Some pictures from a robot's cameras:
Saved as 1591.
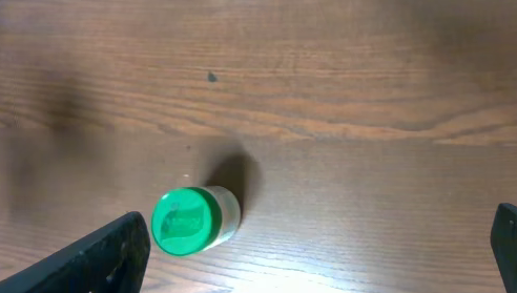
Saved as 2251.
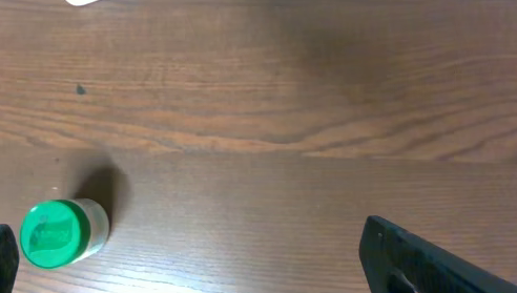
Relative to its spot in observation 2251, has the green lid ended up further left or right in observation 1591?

right

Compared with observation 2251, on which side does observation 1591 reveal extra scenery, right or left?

left

